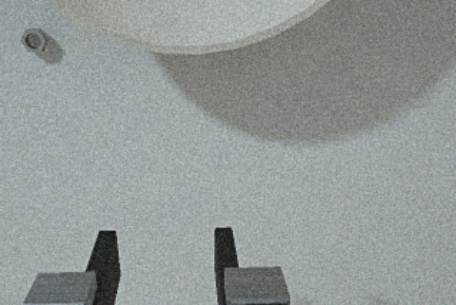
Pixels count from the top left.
Distance and direction, both horizontal and vertical, from the gripper's aim to the nut at (27, 43), in inches?
About 2.5 inches left and 2.6 inches up.
Tell me the along-axis distance from the gripper's tips to the nut at (27, 43). Measure in inches.
Still 2.7 inches.
